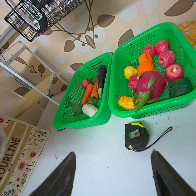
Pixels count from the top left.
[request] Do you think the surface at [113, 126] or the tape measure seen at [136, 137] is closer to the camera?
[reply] The tape measure seen at [136, 137], it seems.
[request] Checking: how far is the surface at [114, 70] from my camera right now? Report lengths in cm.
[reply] 43.6 centimeters from the camera.
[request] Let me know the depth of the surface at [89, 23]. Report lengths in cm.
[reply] It's about 52.7 centimeters away.
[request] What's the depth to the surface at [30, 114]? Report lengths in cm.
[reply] 82.3 centimeters or so.
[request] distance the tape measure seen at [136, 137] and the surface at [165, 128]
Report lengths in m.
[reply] Just about 0.087 meters.
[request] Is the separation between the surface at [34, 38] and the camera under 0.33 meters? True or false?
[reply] False
